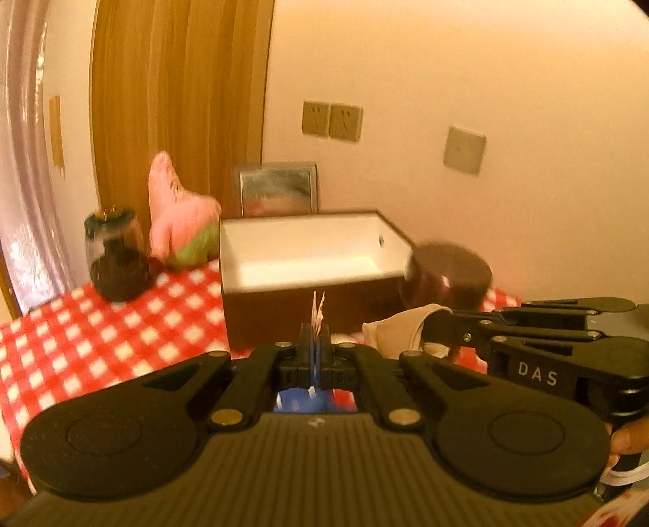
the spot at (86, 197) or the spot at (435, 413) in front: the spot at (435, 413)
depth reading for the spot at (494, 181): 558 millimetres
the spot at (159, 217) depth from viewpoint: 537 millimetres
